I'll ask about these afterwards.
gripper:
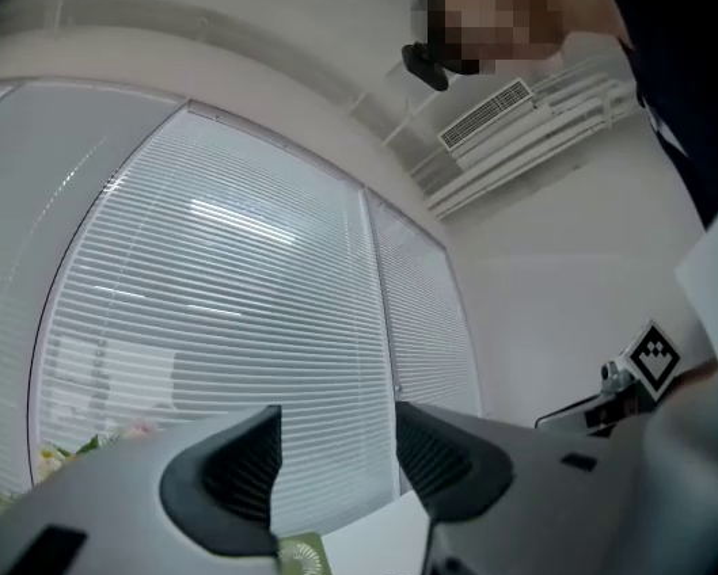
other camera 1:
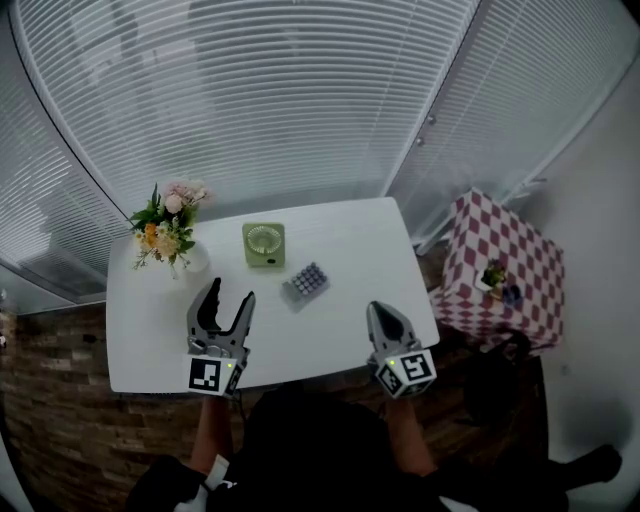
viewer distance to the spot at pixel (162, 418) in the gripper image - 25.8 cm
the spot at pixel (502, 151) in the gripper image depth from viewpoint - 143.6 cm
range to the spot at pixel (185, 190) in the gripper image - 47.9 cm
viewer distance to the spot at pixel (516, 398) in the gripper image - 130.6 cm
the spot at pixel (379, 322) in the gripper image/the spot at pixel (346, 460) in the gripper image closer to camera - The spot at pixel (346, 460) in the gripper image
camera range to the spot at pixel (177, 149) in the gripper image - 49.4 cm
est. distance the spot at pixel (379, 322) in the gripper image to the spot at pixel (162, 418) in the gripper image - 77.7 cm
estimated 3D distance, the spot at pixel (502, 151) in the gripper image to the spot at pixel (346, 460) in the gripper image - 232.8 cm
